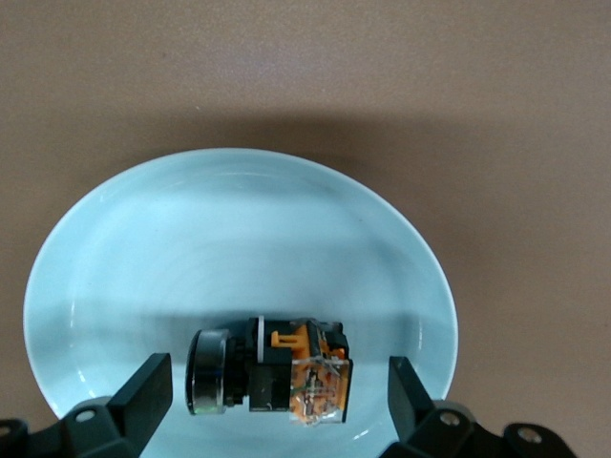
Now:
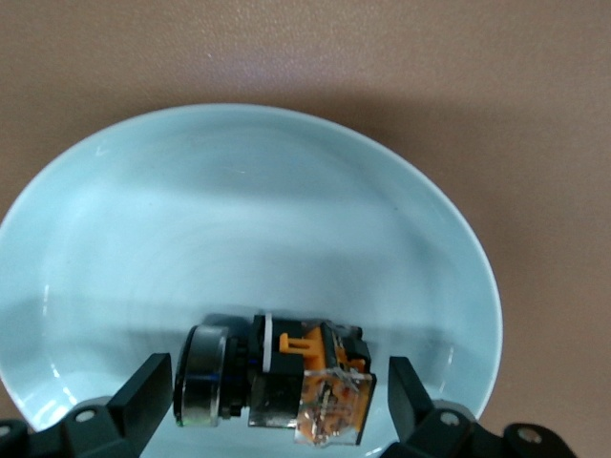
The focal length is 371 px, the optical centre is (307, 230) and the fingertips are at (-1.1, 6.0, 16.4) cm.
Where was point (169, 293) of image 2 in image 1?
[176, 303]
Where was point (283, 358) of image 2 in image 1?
[274, 351]
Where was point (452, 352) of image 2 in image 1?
[421, 339]
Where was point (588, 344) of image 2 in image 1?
[534, 323]
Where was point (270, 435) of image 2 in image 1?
[269, 418]
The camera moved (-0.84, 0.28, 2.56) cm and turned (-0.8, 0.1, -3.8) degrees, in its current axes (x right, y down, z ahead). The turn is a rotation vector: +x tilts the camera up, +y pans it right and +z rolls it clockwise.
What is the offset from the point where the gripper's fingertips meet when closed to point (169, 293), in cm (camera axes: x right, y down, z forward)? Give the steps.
Same point in image 1: (176, 303)
Lens distortion: small
With the camera's turn undone = (176, 303) rotated by (0.8, -0.1, 3.8) degrees = (171, 289)
Disparity in y = 289 − 293 = -4 px, too small to triangulate
Depth by eye ≈ 14.5 cm
Right of the camera = (x − centre x) × depth / focal length = (169 − 307) × 14.5 / 371 = -5.4 cm
Down from the camera = (y − centre y) × depth / focal length = (293 − 230) × 14.5 / 371 = 2.5 cm
Offset = (right, down, depth) − fingertips = (-5.4, 2.5, 14.5) − (-1.1, 6.0, 16.4) = (-4.3, -3.5, -1.9) cm
Is that point where the fingertips would close? no
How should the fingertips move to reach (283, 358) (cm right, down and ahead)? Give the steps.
Same point in image 1: (274, 351)
Lens distortion: small
With the camera's turn undone = (274, 351) rotated by (0.8, -0.1, 3.8) degrees = (266, 343)
Disparity in x = 266 − 283 = -17 px
Pixels from centre = 266 − 307 = -41 px
Depth = (focal length × move right − pixels from centre × move ahead) / disparity = (371 × (-0.84) − (-41) × 2.56) / (-17) = (-311.64 − (-104.96)) / (-17) = -206.68 / (-17) = 12.2 cm
Right of the camera = (x − centre x) × depth / focal length = (283 − 307) × 12.2 / 371 = -0.8 cm
Down from the camera = (y − centre y) × depth / focal length = (358 − 230) × 12.2 / 371 = 4.2 cm
Offset = (right, down, depth) − fingertips = (-0.8, 4.2, 12.2) − (-1.1, 6.0, 16.4) = (0.3, -1.8, -4.2) cm
Is that point where the fingertips would close? no
